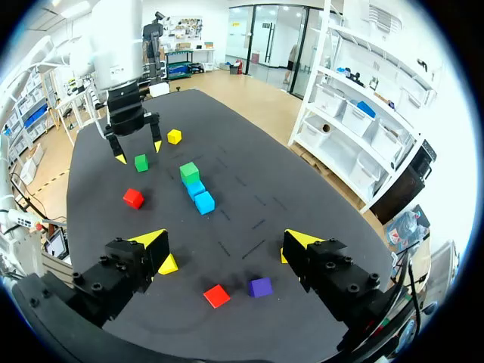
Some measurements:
- the blue cube at (204, 200) width: 0.04 meters
